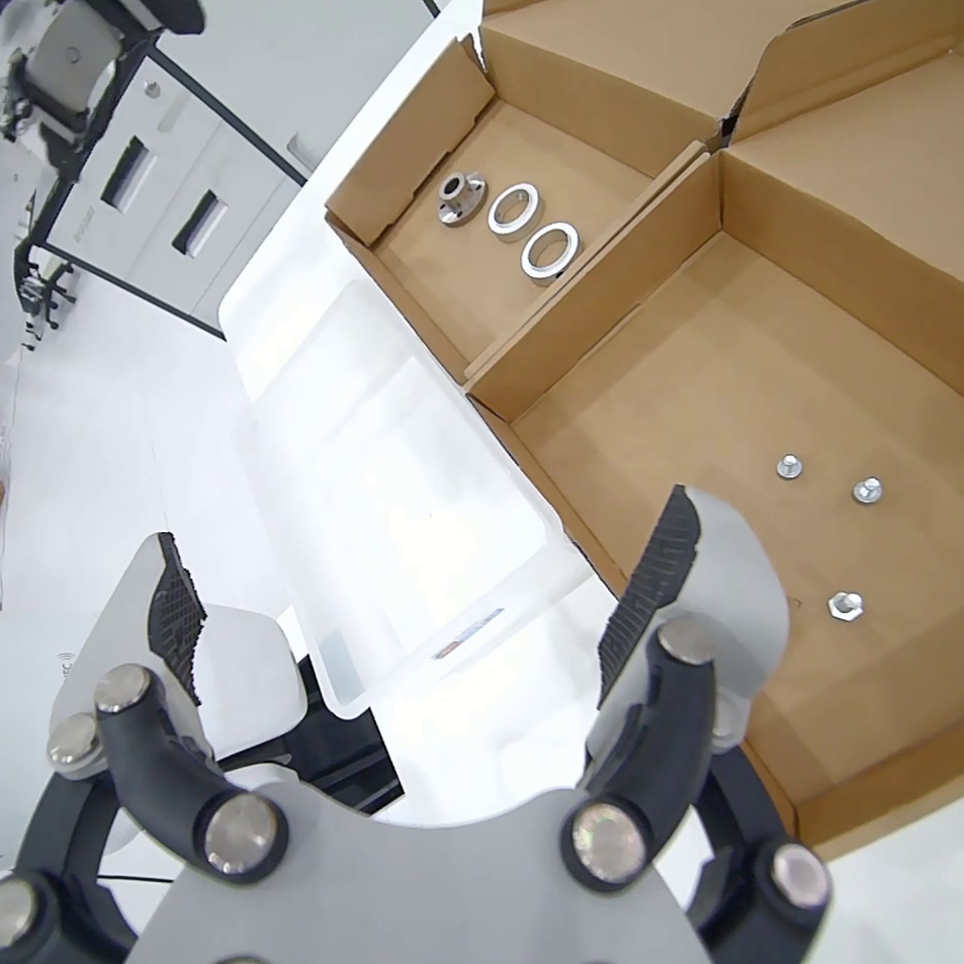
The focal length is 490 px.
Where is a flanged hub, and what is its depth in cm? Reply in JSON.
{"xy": [452, 197], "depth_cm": 47.7}
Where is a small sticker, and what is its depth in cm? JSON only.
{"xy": [467, 632], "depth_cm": 32.5}
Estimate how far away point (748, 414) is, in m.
0.296
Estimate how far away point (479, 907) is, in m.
0.051
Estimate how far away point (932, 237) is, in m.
0.207
